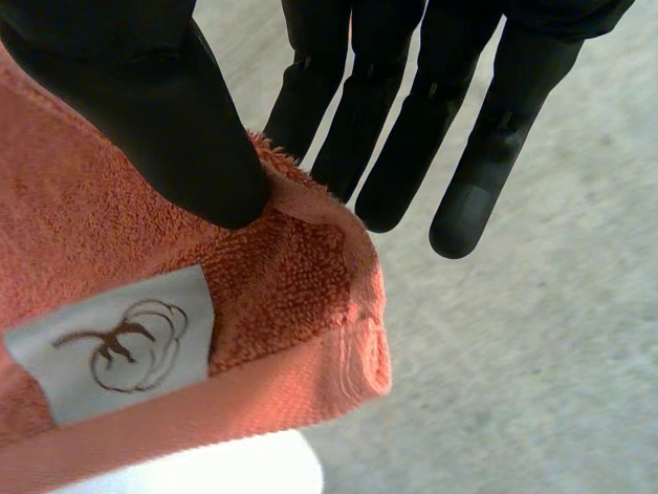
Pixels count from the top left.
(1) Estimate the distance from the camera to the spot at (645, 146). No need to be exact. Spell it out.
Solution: five hundred forty-five millimetres
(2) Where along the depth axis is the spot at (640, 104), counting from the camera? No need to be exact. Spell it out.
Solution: five hundred forty millimetres
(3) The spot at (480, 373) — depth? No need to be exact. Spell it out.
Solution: six hundred forty-three millimetres
